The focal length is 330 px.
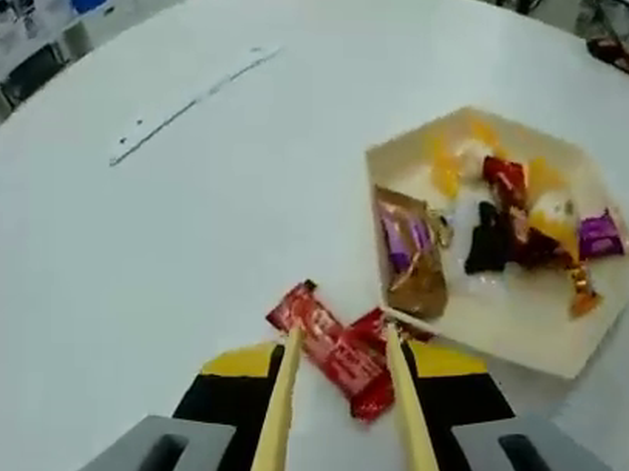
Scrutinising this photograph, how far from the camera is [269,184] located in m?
0.259

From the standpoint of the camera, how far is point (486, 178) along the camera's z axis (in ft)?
0.717

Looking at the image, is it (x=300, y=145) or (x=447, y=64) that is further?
(x=447, y=64)

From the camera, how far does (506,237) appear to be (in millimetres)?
182

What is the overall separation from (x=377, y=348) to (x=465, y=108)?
0.205 meters

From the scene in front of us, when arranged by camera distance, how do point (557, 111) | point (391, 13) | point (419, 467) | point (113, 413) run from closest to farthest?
point (419, 467), point (113, 413), point (557, 111), point (391, 13)

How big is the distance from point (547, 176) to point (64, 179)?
482 mm

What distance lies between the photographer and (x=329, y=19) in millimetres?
467

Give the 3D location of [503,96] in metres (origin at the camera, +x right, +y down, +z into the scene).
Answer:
(0.212, -0.154, 0.300)

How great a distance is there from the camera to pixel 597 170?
188mm

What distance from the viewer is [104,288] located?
0.721 feet

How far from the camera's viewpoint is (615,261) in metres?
0.160

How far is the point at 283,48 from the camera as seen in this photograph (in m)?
0.409

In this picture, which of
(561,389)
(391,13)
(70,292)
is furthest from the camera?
(391,13)

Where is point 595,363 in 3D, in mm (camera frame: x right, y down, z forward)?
(181, 91, 142)

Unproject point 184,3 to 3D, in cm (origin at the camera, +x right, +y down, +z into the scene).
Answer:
(-39.1, -65.1, 71.1)

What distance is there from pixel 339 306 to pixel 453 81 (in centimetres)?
29.3

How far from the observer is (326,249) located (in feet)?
0.722

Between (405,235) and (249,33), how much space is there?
18.44 inches

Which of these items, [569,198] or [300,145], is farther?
[300,145]

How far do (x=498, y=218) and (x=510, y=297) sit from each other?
0.053 meters

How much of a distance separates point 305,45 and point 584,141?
0.384 meters

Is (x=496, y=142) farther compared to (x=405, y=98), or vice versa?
(x=405, y=98)
